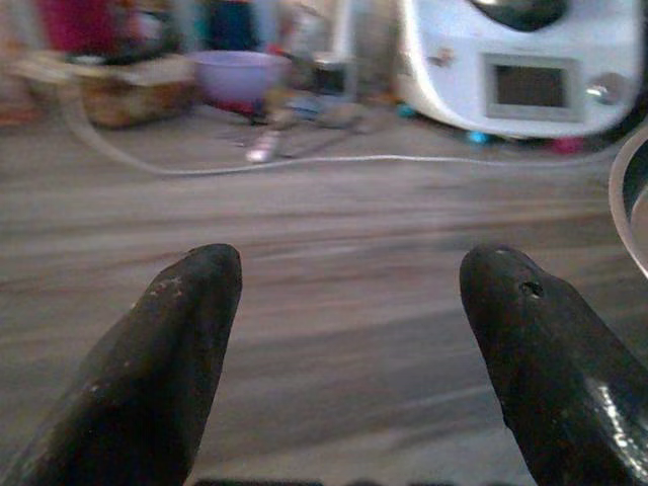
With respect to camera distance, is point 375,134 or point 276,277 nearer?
point 276,277

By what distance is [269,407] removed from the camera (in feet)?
0.524

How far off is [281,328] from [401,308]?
0.208 ft

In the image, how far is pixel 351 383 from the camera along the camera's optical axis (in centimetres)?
17.2

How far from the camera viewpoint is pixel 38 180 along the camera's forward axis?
1.075 ft

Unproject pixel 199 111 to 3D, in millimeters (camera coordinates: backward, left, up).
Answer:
(-508, 156, 159)

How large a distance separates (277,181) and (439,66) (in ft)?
0.841

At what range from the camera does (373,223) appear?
292 mm

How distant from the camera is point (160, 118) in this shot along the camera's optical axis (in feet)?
1.580

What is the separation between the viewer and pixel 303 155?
40.2 cm

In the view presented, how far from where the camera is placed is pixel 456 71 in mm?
467

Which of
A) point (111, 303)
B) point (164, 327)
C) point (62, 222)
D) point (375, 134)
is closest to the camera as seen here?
point (164, 327)

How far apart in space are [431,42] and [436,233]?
0.976 feet

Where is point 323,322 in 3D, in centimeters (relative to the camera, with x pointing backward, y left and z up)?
(-20.3, 0.1, -4.0)

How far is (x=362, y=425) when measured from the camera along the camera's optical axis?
155mm

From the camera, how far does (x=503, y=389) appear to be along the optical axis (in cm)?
7.8

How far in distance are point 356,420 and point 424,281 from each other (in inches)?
3.99

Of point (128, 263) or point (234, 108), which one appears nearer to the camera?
point (128, 263)

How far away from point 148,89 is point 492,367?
0.459m

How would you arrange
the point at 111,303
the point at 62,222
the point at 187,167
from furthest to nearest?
1. the point at 187,167
2. the point at 62,222
3. the point at 111,303

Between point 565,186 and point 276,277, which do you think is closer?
point 276,277

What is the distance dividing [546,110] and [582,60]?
0.261 ft

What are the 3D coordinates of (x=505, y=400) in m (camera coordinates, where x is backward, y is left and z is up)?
(-0.077, -0.034, -0.030)
